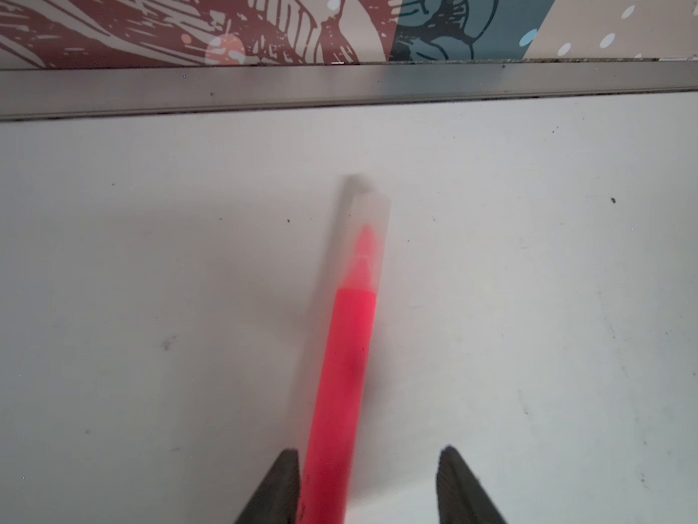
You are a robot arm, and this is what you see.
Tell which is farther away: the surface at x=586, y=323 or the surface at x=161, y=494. The surface at x=586, y=323.
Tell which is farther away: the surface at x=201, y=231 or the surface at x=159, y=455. The surface at x=201, y=231.
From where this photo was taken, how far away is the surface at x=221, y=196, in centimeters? About 13.3 cm.
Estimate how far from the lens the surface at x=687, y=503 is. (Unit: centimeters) About 13.0 cm.
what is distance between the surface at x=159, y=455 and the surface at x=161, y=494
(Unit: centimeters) About 1.0 cm.
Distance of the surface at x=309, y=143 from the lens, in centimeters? About 14.5 cm.
